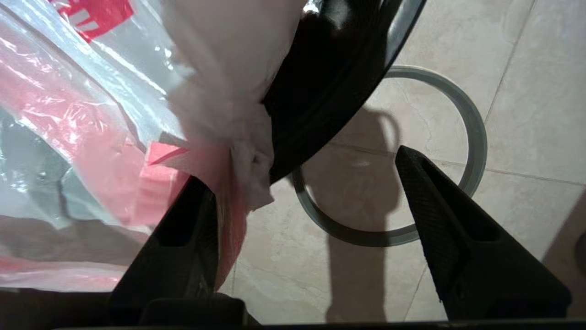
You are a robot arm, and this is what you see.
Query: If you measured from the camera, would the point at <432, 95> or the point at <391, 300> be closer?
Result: point at <432, 95>
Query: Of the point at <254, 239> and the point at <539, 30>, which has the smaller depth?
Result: point at <539, 30>
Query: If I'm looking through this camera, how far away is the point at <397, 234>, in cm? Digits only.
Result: 44.4
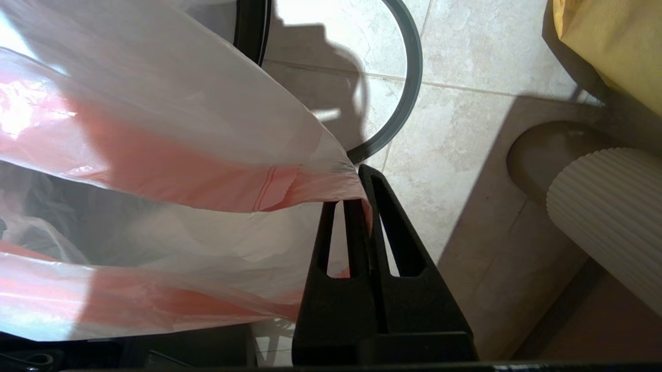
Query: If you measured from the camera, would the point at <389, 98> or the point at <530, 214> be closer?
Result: point at <389, 98>
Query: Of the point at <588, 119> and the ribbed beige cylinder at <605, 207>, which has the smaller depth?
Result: ribbed beige cylinder at <605, 207>
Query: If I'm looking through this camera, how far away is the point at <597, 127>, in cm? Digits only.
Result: 54.2
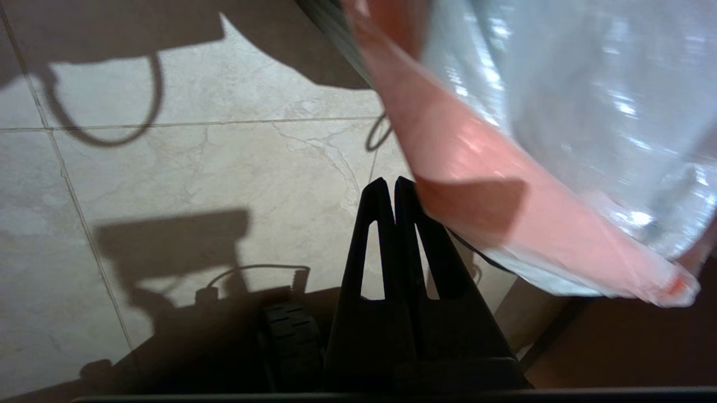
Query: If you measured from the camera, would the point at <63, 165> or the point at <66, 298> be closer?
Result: point at <63, 165>
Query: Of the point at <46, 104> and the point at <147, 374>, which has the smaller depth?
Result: point at <46, 104>
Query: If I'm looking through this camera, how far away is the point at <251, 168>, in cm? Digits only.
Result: 38.6
